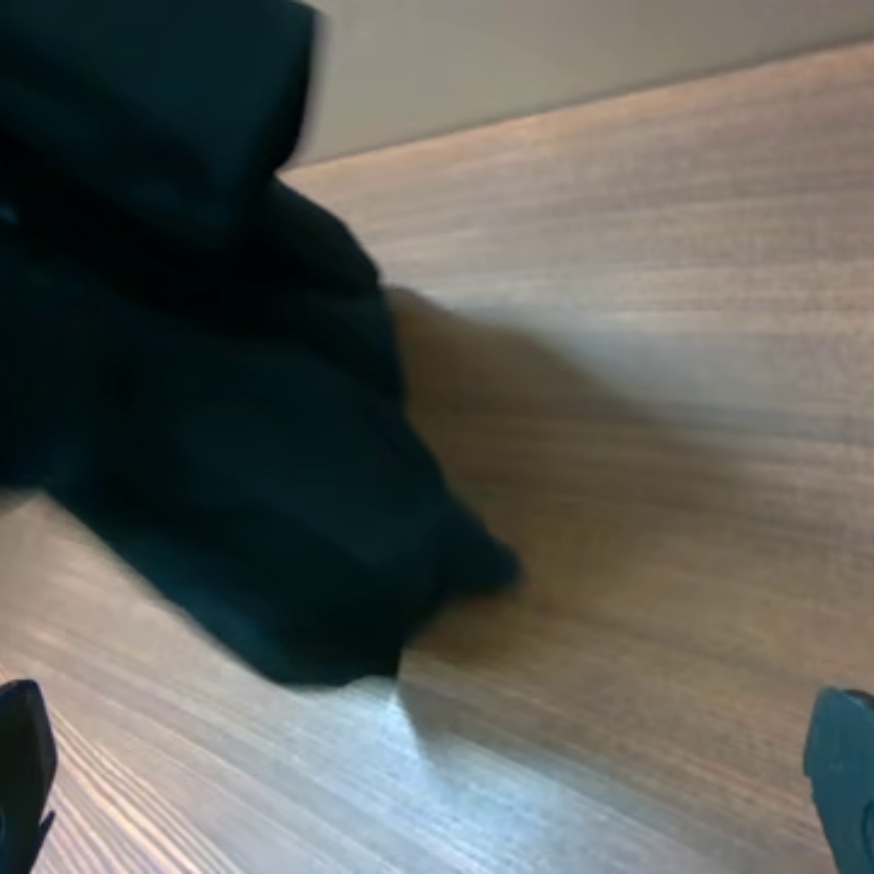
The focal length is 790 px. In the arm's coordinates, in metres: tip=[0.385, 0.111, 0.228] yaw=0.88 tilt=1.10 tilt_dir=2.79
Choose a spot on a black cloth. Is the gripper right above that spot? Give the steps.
Black cloth: pixel (176, 413)
Where the gripper would land: (834, 858)
Gap right in the picture ≈ -0.151 m
Gap up in the picture ≈ 0.133 m
Picture right, in the arm's axes = (cos(yaw), sin(yaw)) = (cos(0.88), sin(0.88)) = (0.637, 0.771)
Picture up, in the arm's axes = (-sin(yaw), cos(yaw)) = (-0.771, 0.637)
Move = gap right · picture right + gap up · picture up = -0.151 · (0.637, 0.771) + 0.133 · (-0.771, 0.637) = (-0.199, -0.032) m
Goal = tip + move = (0.385, 0.111) + (-0.199, -0.032) = (0.186, 0.079) m
Distance to move = √((-0.199)² + (-0.032)²) = 0.202 m
Lined up (within 0.02 m)? 0.202 ≥ 0.02, so no
